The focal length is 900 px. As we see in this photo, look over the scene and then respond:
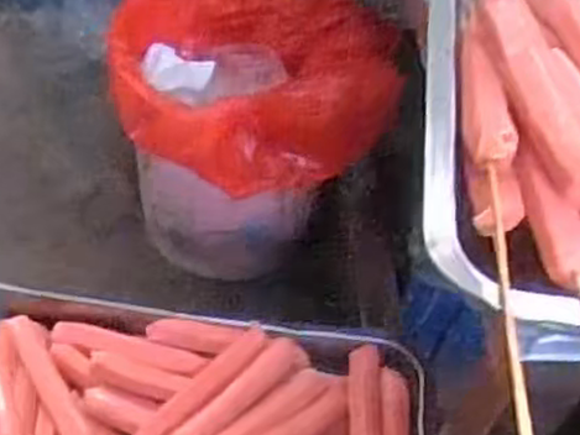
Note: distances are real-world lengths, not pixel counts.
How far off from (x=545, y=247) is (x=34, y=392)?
0.36 meters

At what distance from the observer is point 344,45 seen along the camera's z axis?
2.937ft

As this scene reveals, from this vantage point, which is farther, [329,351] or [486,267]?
[329,351]

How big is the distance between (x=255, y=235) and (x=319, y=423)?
0.36 m

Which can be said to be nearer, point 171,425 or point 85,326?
point 171,425

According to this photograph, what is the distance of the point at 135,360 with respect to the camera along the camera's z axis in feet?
1.95

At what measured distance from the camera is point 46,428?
0.57 meters

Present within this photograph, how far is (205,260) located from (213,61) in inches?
8.31

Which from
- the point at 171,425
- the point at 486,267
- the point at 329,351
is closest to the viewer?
the point at 486,267

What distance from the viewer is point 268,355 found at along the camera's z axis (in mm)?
592

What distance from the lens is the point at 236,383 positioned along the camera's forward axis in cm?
57.0

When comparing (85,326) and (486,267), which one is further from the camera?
(85,326)

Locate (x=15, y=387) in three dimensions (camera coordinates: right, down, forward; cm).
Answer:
(-18.3, 11.3, 57.9)

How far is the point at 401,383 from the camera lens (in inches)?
24.03

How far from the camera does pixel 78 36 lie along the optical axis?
1.13m

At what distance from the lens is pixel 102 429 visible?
0.57 m

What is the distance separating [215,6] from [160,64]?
0.324 feet

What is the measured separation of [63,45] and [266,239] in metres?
0.42

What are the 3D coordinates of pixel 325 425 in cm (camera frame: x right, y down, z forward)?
(2.3, 13.5, 58.1)

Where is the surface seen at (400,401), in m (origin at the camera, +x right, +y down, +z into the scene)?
(0.072, 0.122, 0.602)

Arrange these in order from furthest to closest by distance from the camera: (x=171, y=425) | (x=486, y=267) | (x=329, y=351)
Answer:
(x=329, y=351) > (x=171, y=425) > (x=486, y=267)

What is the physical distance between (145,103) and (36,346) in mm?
280

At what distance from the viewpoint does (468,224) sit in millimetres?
360
